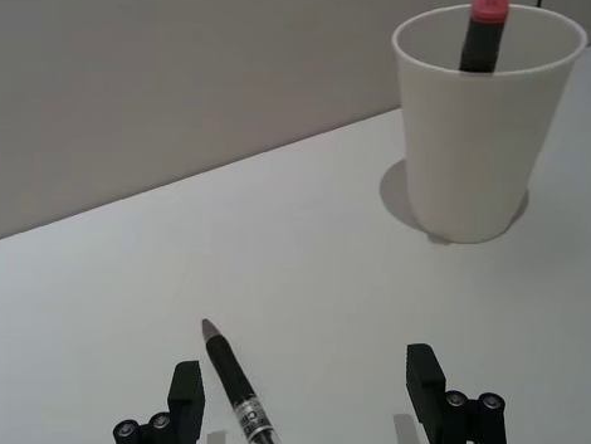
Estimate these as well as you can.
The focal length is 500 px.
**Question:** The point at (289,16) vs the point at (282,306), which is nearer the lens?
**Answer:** The point at (282,306)

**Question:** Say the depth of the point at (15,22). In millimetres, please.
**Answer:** About 254 mm

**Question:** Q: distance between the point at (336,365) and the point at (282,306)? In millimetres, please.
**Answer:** About 44 mm

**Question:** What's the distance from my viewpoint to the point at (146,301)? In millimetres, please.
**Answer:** About 270 mm

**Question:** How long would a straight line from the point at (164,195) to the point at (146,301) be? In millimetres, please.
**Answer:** About 89 mm

